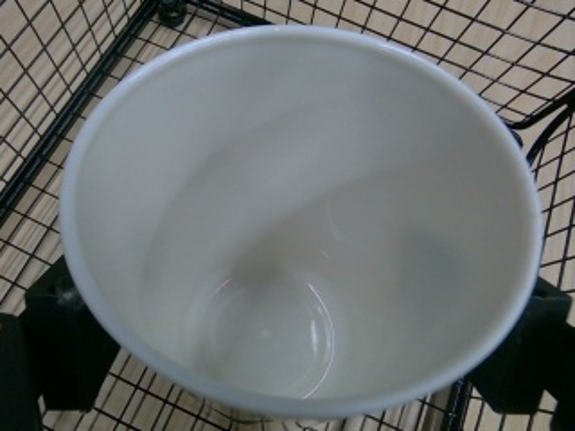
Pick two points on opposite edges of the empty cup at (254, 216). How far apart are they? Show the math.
Real size ≈ 5.9 cm
Edges: (62, 197), (541, 245)
Size in pixels = √((541 − 62)² + (245 − 197)²) = 481 px
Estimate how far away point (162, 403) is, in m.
0.15
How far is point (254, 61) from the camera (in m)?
0.07
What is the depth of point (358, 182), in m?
0.08
